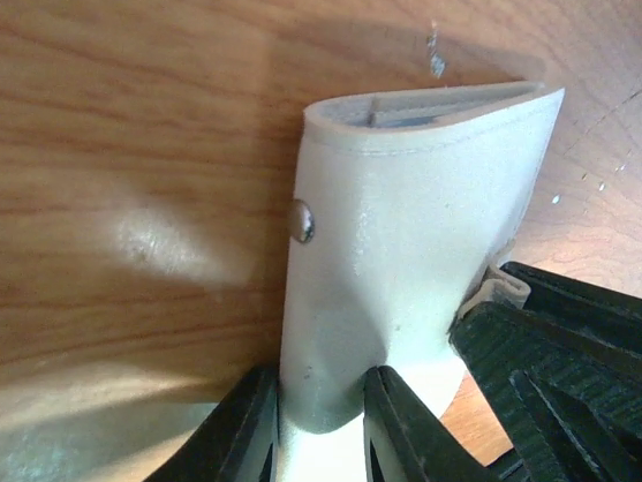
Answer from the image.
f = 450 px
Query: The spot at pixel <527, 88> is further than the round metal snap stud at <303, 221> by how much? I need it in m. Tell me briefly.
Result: 0.024 m.
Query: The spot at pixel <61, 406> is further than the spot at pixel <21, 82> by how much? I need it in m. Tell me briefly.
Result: 0.023 m.
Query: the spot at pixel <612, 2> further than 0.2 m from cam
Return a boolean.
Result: False
